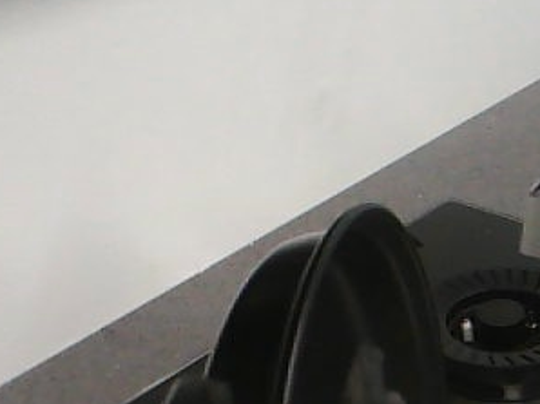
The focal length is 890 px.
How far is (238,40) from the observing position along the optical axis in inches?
27.46

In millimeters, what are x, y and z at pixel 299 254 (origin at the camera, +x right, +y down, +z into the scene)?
(7, 13, 211)

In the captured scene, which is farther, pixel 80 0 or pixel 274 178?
pixel 274 178

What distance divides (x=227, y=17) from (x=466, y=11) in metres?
0.295

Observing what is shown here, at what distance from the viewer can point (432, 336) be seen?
29.5cm

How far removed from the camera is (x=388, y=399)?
11.3cm

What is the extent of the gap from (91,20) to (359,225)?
408 mm

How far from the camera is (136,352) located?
0.658 metres

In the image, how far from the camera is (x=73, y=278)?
0.660m

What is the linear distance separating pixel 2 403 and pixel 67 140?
0.191 m

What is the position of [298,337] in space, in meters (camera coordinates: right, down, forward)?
(0.006, 0.029, 0.189)

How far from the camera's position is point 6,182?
1.970 feet

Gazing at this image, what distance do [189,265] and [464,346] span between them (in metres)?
0.267

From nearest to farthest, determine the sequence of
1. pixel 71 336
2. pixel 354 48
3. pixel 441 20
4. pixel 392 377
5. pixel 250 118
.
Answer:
pixel 392 377 < pixel 71 336 < pixel 250 118 < pixel 354 48 < pixel 441 20

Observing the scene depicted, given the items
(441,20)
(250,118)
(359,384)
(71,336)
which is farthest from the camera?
(441,20)

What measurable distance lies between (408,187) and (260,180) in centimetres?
15.5

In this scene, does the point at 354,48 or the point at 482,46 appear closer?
the point at 354,48

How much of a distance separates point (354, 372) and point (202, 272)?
0.622 m

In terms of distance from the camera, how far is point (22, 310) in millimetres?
638

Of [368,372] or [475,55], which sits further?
[475,55]

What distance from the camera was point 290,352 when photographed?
185 millimetres

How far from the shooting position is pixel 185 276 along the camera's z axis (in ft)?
2.394

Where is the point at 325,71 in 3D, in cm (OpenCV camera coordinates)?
(4.8, -11.2, 76.8)
